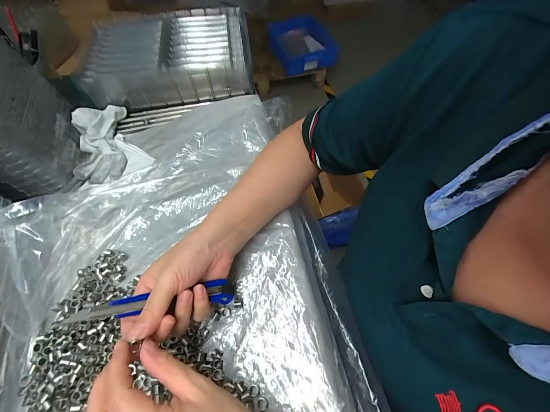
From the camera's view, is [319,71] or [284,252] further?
[319,71]

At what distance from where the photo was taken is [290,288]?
0.32 meters

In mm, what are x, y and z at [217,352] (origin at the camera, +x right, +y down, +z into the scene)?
(-63, 160, 292)

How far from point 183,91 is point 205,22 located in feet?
0.52

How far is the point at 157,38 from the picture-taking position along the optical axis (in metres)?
0.48

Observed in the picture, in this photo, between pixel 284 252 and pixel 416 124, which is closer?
pixel 416 124

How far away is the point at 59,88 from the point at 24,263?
1.134ft

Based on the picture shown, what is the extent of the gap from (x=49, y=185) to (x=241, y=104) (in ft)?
1.00

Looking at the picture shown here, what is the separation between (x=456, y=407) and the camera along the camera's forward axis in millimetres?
202

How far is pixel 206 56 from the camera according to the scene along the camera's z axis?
453 millimetres

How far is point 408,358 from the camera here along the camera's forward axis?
241mm

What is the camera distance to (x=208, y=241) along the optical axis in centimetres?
26.9

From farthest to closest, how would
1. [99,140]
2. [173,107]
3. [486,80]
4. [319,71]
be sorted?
1. [319,71]
2. [173,107]
3. [99,140]
4. [486,80]

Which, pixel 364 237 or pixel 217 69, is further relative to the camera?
pixel 217 69

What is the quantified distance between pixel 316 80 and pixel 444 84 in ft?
5.44

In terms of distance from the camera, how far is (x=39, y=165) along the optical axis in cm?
34.0

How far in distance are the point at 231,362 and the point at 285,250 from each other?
138mm

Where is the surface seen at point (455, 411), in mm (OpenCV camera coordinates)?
(137, 156, 202)

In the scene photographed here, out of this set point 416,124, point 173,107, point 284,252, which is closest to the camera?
point 416,124

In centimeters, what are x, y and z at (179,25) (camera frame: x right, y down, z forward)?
(-17.7, -33.7, 49.7)

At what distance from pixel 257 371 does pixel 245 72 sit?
442 mm

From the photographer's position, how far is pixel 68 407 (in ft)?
0.87

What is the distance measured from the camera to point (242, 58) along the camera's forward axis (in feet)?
1.51
